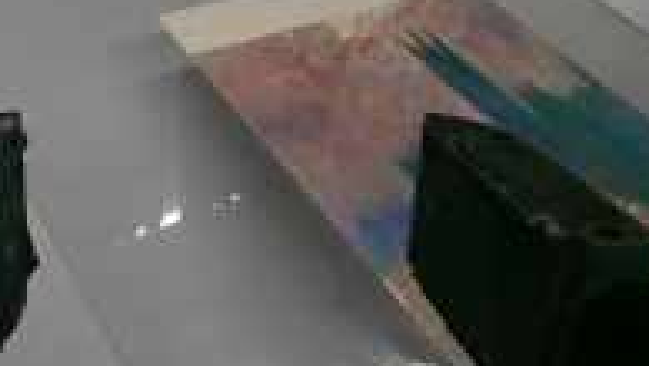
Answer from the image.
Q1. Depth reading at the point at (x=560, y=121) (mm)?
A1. 253

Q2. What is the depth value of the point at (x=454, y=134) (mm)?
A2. 102

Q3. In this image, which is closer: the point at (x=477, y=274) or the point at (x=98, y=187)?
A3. point at (x=477, y=274)

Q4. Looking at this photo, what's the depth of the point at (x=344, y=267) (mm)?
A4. 241

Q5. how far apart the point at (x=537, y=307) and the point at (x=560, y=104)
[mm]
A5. 186

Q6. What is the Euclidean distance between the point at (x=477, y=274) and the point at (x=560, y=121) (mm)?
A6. 169

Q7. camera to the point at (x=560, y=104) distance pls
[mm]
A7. 259

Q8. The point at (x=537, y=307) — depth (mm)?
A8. 86

